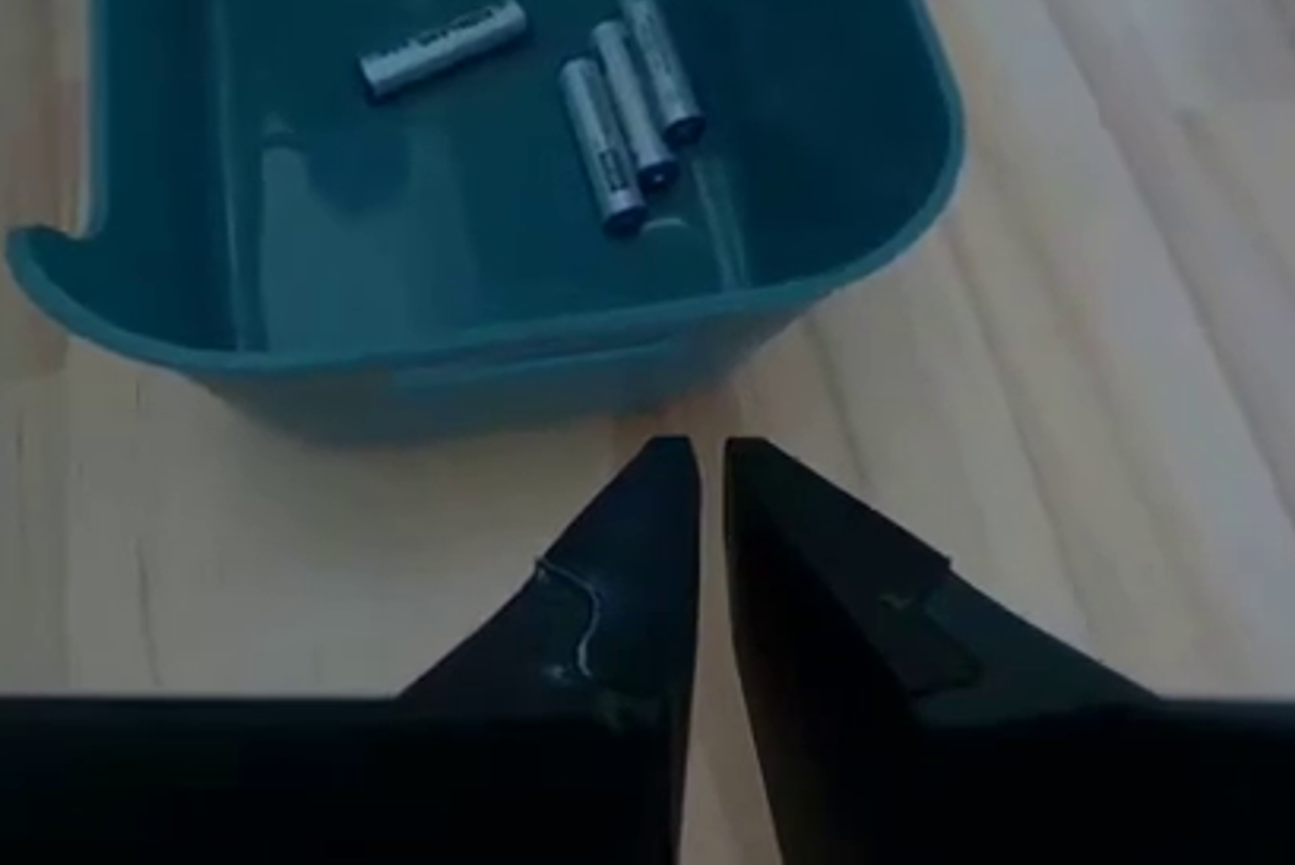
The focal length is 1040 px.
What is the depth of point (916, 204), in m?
0.158
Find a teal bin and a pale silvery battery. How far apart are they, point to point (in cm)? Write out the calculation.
Teal bin: pixel (343, 251), depth ≈ 22.7 cm
Pale silvery battery: pixel (660, 169), depth ≈ 23.5 cm
Difference across the image ≈ 7.2 cm
Depth difference = 23.5 - 22.7 = 0.8 cm
Straight-line distance = √(difference across the image² + depth difference²) = √(7.2² + 0.8²) = 7.2 cm
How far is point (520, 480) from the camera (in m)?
0.213
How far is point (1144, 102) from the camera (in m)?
0.270
